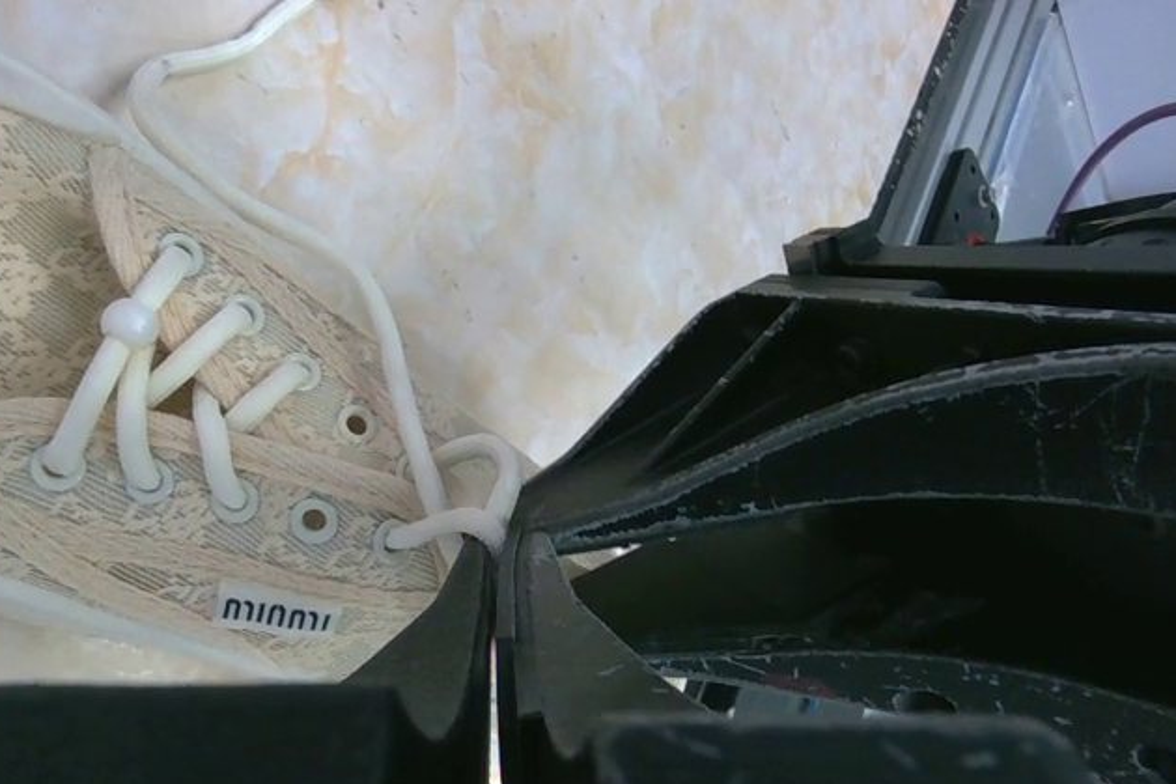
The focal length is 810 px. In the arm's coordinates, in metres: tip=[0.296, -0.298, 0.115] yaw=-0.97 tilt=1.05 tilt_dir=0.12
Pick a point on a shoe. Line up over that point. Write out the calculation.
Shoe: at (58, 409)
Spot straight below the gripper: (288, 517)
Gap right in the image ≈ -0.067 m
Gap up in the image ≈ 0.026 m
Image right, in the arm's axes = (cos(yaw), sin(yaw)) = (cos(-0.97), sin(-0.97)) = (0.565, -0.825)
Image up, in the arm's axes = (-sin(yaw), cos(yaw)) = (0.825, 0.565)
Move = gap right · image right + gap up · image up = -0.067 · (0.565, -0.825) + 0.026 · (0.825, 0.565) = (-0.016, 0.070) m
Goal = tip + move = (0.296, -0.298) + (-0.016, 0.070) = (0.280, -0.228) m
Distance to move = √((-0.016)² + 0.070²) = 0.072 m
Lined up before moving (within 0.02 m)? 0.072 ≥ 0.02, so no
